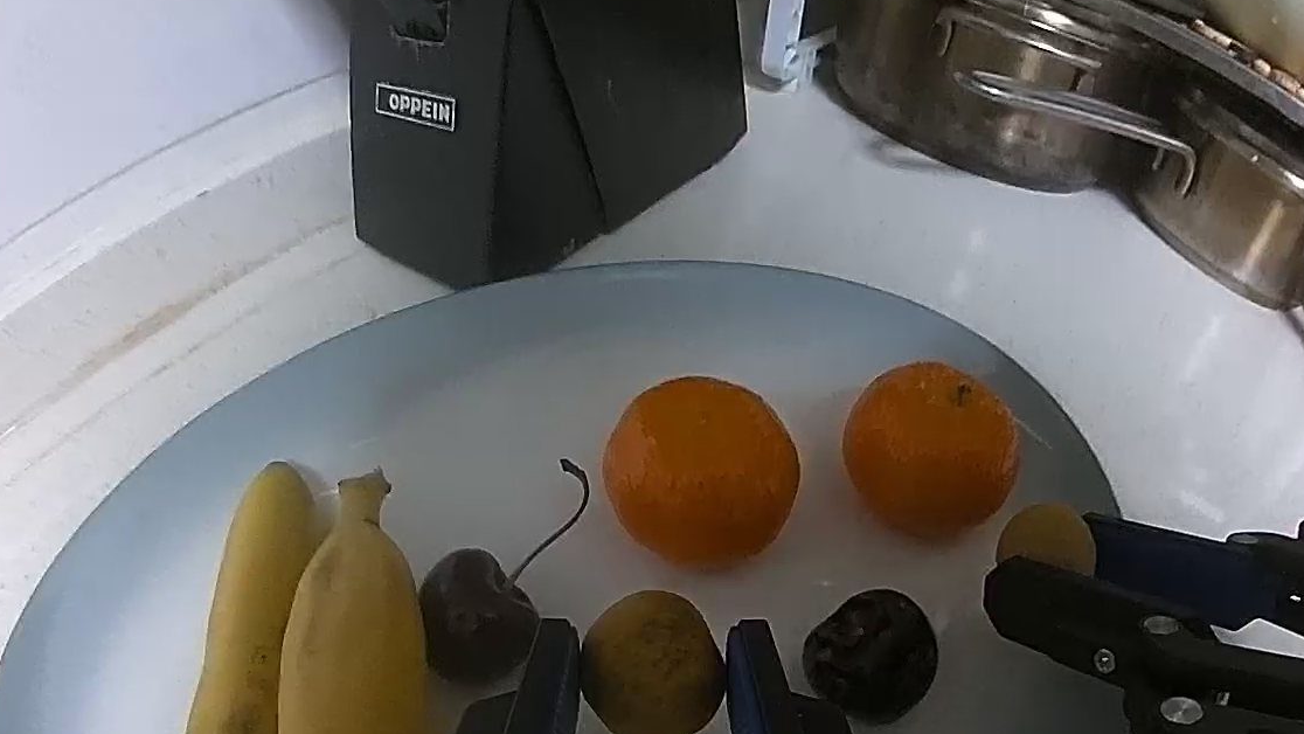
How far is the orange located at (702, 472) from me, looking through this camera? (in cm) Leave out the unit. 15.6
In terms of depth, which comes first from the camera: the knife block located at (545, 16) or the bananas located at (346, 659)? bananas
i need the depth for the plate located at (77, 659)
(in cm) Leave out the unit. 13.4
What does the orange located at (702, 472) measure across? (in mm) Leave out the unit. 45
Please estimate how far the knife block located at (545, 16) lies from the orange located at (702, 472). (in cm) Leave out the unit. 14.3
